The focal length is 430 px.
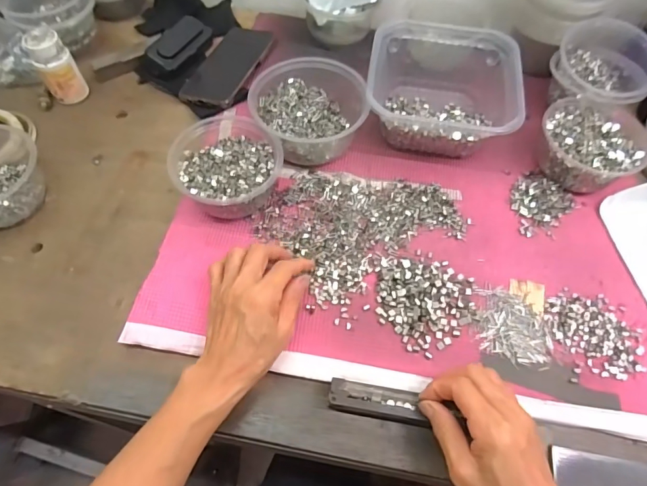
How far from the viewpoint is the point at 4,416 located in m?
1.026

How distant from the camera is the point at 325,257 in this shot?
0.445 meters

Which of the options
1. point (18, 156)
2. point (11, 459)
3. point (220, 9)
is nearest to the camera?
point (18, 156)

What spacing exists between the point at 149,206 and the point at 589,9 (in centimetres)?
56.8

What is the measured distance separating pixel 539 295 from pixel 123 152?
509 millimetres

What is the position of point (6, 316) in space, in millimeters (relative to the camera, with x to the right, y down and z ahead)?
(-312, 72, 424)

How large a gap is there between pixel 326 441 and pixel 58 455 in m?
0.742

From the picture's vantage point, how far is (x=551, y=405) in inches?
15.03

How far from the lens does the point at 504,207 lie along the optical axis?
49.0cm

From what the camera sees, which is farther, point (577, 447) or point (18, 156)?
point (18, 156)

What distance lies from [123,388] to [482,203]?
419mm

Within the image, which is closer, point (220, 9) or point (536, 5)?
point (536, 5)

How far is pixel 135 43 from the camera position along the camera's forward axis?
1.994ft

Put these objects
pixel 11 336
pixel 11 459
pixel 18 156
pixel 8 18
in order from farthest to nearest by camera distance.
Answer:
pixel 11 459, pixel 8 18, pixel 18 156, pixel 11 336

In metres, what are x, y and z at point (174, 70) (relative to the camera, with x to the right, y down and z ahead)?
(-0.201, -0.233, 0.582)

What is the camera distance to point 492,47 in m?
0.529

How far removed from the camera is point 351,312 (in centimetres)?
42.2

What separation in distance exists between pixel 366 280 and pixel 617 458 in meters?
0.267

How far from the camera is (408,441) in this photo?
38.0 cm

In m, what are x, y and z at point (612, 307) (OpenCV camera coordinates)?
(0.291, 0.065, 0.429)

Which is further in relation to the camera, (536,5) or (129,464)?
(536,5)

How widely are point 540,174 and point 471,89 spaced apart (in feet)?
0.480

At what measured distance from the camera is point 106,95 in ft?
1.914
